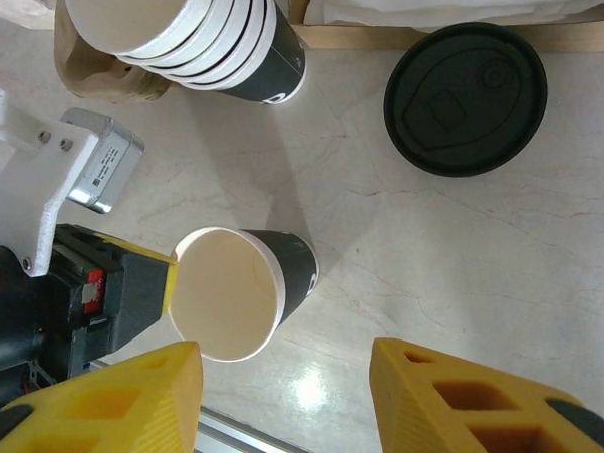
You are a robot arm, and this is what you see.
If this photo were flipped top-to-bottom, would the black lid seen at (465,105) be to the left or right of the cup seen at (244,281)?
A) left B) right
B) right
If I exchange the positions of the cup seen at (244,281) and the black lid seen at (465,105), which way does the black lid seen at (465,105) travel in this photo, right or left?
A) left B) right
A) left
